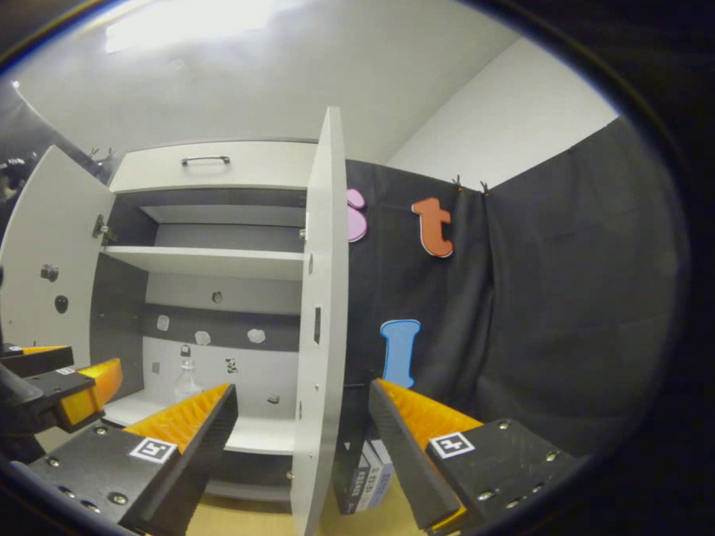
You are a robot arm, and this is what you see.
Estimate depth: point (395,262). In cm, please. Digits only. 88.5
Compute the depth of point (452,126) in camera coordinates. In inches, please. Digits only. 59.9
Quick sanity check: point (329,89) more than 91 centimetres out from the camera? yes
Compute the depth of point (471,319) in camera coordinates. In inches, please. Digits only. 35.4
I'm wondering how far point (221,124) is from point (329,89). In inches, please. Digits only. 38.2
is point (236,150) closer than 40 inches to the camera yes
